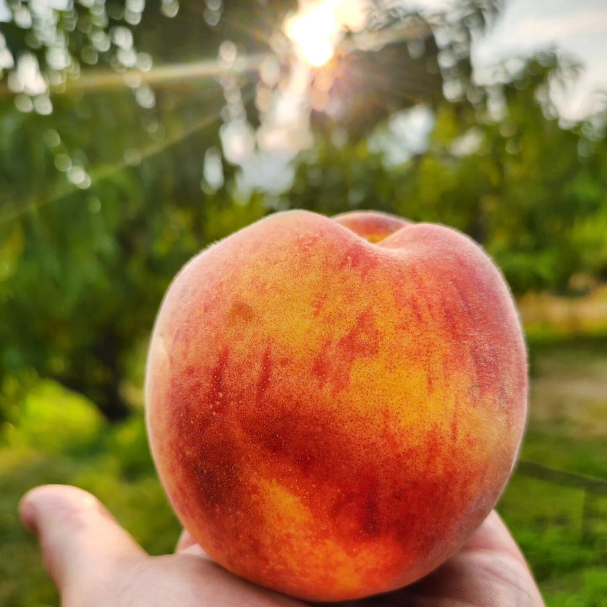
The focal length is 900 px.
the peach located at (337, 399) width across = 8.2 centimetres.
